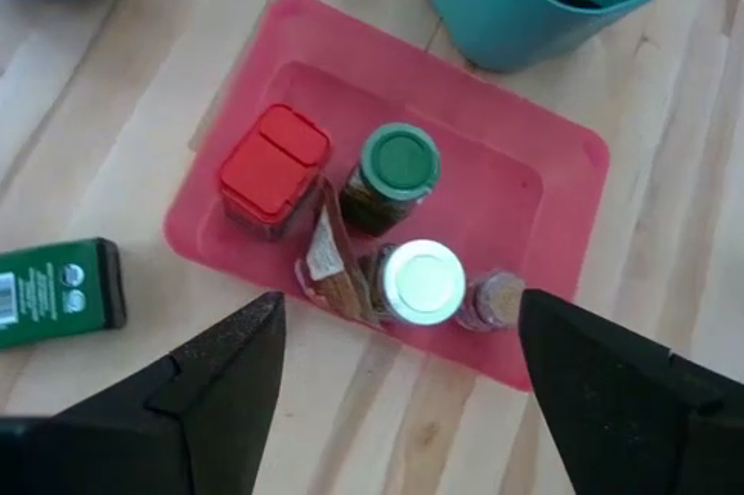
**Question:** Is the gripper going to be short of the green tin at column 36, row 296 even after moving 15 inches in the direction it points? (yes/no)
**Answer:** no

**Question:** Distance from the jaw tips to the white-lidded jar at column 424, row 281 along the approach axis? Measure in inches. A rough figure will do. Tell me briefly.
**Answer:** Close to 5 inches.

**Question:** Tell me the sideways offset of the red-capped container at column 273, row 169 relative to the end effector. Measure in inches. A rough figure will do. Tell me briefly.
**Answer:** Probably 2 inches left.

**Question:** Check the distance from my fingertips to the green-lidded jar at column 399, row 161. Measure in inches. A rough figure will do. Answer in a sentence.
**Answer:** It measures 7 inches.

**Question:** Left/right offset of the white-lidded jar at column 424, row 281 with respect to the end effector? Measure in inches. A rough figure will do. Tell me briefly.
**Answer:** 1 inch right, roughly.

